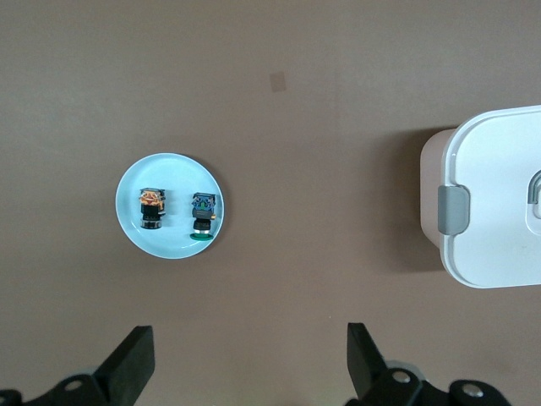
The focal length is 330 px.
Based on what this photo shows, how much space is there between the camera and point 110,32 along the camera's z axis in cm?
51.4

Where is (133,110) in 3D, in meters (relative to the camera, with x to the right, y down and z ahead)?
(-0.232, -0.159, 0.539)

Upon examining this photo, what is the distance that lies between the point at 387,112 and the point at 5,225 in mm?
696

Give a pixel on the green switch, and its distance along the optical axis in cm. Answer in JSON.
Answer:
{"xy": [204, 216], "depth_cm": 54.6}

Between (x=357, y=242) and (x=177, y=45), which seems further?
(x=357, y=242)

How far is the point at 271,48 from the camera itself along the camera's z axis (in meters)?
0.52

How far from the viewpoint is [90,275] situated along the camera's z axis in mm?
603

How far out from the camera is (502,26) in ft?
1.67

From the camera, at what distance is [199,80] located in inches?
20.82

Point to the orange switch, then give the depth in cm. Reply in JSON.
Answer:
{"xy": [150, 209], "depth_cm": 54.3}

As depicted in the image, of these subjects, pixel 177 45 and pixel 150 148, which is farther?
pixel 150 148

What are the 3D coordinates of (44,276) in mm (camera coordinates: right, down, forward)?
(-426, 129, 603)

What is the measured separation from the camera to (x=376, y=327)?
620 millimetres

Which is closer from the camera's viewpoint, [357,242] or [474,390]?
[474,390]

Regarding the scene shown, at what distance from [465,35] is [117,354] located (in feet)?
2.04

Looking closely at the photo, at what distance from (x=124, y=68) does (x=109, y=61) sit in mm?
26

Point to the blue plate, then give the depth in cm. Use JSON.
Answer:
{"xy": [173, 173], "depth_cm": 55.9}

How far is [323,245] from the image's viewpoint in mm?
587

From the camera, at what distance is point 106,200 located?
1.880 feet

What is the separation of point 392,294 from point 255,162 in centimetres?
34.9
